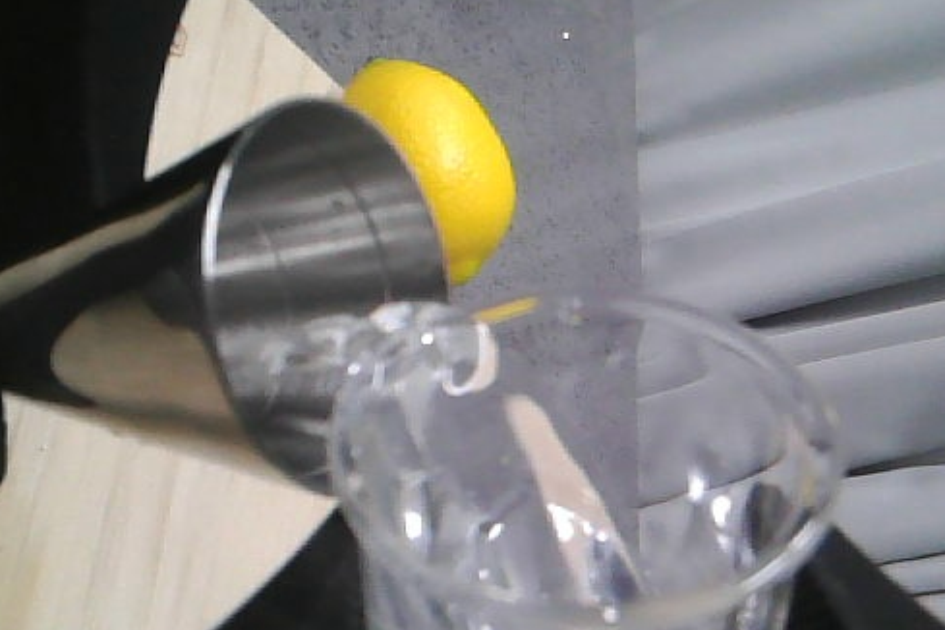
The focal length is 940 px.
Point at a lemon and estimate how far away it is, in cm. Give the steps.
Location: (439, 126)
Edge pixels: (388, 60), (497, 244)
Size in pixels = sqrt((497 - 388)^2 + (244 - 60)^2) = 214 px
True size ≈ 7.8 cm
Depth = focal length * true size / size in pixels = 940 * 7.8 / 214 = 34.3 cm
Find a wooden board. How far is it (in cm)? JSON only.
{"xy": [116, 547], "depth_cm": 25.2}
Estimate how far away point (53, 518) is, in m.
0.24
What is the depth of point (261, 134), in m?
0.11
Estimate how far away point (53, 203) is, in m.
0.12
